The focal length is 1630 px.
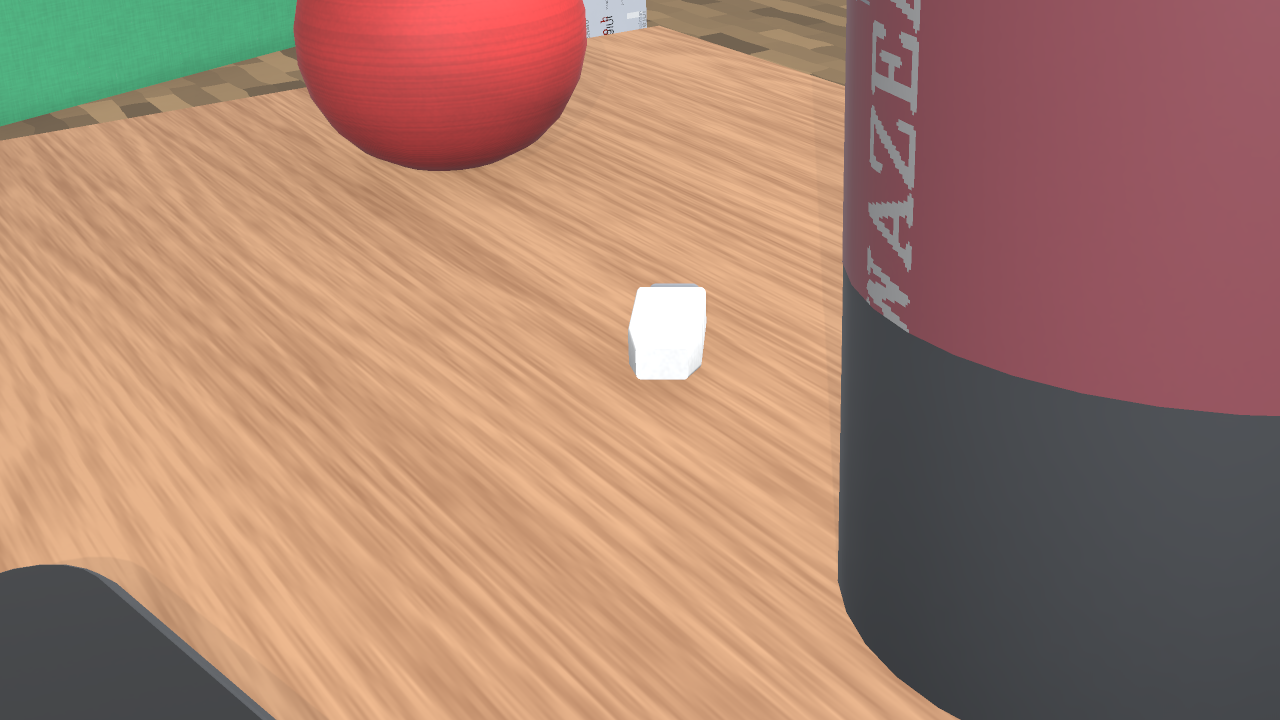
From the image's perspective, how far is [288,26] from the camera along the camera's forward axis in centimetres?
335.4

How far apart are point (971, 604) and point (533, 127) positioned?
190 mm

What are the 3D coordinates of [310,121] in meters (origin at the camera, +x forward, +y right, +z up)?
(0.380, -0.077, 0.056)

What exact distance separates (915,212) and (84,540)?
11.6 centimetres

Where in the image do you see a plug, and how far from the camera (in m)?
(667, 331), 0.243 m

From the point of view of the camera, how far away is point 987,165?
0.143m

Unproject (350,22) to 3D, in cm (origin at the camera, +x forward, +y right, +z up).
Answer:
(31.1, -5.5, 6.4)

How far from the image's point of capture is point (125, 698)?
0.161 meters

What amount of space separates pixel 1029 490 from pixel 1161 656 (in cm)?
2.0

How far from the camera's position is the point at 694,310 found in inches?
9.82

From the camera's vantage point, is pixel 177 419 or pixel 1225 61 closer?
pixel 1225 61

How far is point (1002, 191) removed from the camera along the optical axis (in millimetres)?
142

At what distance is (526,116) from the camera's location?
1.063ft

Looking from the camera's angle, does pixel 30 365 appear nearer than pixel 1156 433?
No

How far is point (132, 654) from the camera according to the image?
0.168 m

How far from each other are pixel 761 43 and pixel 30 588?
316.5cm

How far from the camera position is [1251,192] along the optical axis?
0.430 ft

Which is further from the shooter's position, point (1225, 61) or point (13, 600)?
point (13, 600)
